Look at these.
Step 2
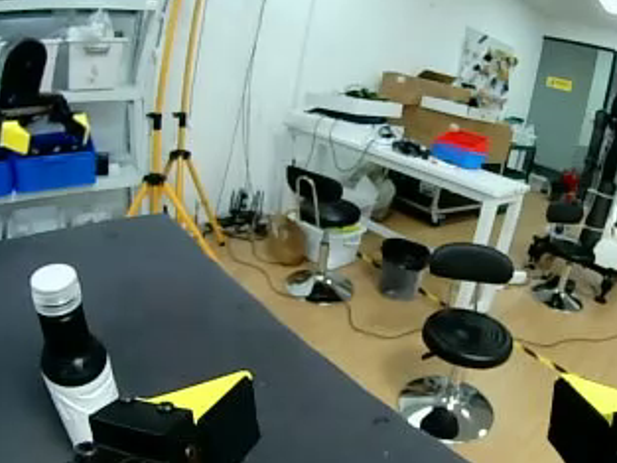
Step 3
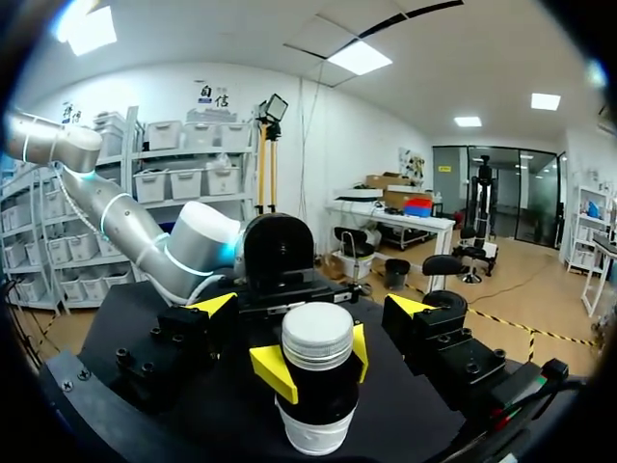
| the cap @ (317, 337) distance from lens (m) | 0.1 |
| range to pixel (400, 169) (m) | 3.8 |
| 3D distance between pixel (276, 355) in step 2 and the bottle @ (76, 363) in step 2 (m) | 0.3 |
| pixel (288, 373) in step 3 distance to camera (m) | 0.1 |
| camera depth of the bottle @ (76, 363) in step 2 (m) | 0.3 |
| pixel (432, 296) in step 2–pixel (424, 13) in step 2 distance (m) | 2.6 |
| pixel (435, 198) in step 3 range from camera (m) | 3.5 |
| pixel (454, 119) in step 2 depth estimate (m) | 3.0 |
